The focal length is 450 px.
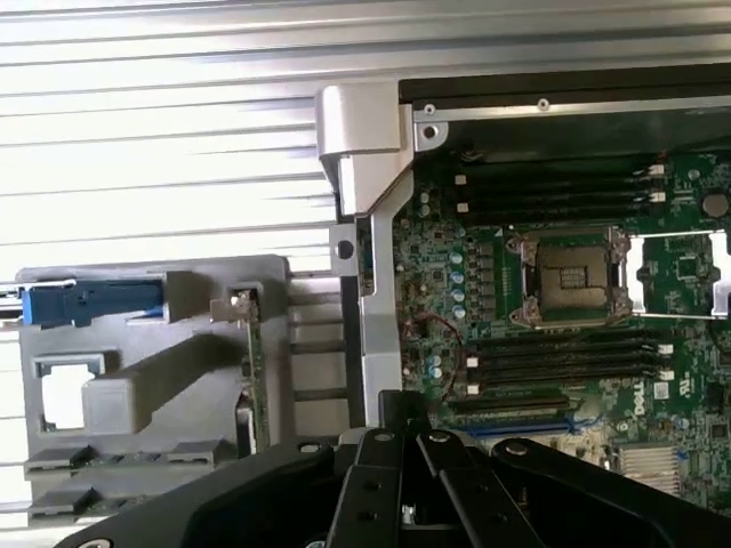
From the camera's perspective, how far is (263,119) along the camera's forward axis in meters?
0.361

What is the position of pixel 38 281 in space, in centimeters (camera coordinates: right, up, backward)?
(-26.2, -0.2, -35.6)

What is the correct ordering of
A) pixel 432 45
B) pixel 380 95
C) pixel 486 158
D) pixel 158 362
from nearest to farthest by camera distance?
pixel 380 95 → pixel 158 362 → pixel 486 158 → pixel 432 45

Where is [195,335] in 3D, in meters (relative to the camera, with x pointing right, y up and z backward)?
(-0.135, -0.045, -0.357)

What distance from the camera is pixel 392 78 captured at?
0.360 metres

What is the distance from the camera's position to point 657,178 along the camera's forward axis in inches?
13.17

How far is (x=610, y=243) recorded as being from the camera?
1.141ft

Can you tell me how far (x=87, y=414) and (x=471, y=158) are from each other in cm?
28.5

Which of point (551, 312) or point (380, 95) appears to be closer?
point (380, 95)

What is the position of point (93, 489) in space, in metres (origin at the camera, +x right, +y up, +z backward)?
(-0.221, -0.171, -0.361)

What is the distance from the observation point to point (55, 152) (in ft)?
1.183

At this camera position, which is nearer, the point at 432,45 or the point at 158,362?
the point at 158,362

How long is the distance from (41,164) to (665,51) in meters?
0.513

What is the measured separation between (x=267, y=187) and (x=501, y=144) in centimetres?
18.2

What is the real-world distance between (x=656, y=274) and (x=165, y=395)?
14.49 inches

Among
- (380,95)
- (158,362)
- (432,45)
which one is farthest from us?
(432,45)

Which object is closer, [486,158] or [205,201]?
[486,158]

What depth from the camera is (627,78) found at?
195 mm

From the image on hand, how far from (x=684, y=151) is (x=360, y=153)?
0.286m

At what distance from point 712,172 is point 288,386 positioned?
0.377 meters

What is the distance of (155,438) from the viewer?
36.0cm

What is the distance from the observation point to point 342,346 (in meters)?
0.369

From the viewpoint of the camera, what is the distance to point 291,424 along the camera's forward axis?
36.9 centimetres
